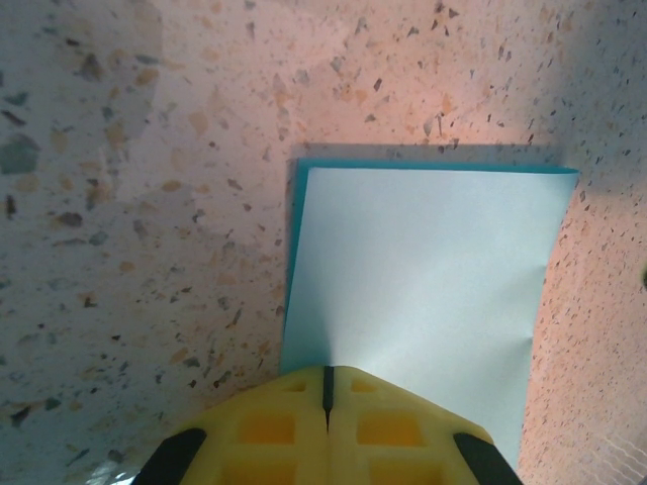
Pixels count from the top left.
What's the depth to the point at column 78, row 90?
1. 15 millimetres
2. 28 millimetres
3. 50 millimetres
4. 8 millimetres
3
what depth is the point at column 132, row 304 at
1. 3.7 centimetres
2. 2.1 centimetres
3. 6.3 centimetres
3
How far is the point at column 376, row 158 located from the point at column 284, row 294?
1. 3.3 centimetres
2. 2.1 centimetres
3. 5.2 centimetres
1
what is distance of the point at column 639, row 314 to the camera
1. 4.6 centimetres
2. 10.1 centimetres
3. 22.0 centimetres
3
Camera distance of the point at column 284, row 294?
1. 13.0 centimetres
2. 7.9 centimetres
2
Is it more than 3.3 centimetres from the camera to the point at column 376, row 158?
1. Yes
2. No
1
